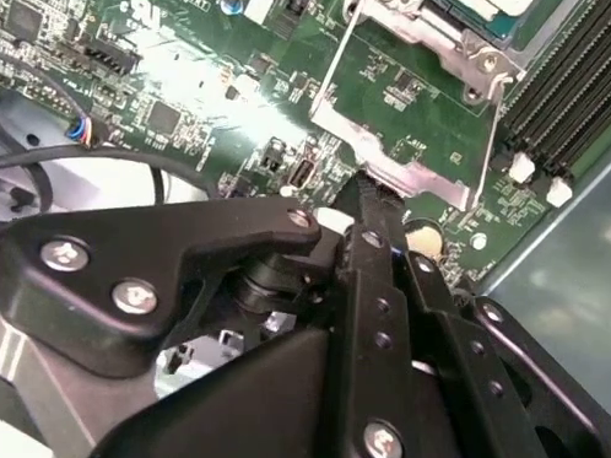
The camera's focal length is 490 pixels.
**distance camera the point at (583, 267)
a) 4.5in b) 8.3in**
b) 8.3in

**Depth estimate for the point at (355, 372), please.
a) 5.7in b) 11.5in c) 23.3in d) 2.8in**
d) 2.8in

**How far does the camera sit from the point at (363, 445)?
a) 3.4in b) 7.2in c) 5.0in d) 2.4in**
d) 2.4in

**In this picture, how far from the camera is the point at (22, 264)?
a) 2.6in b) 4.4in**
a) 2.6in

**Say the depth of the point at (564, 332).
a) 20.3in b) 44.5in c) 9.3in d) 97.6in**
c) 9.3in

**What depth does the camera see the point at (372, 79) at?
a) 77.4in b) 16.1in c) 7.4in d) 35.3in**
c) 7.4in

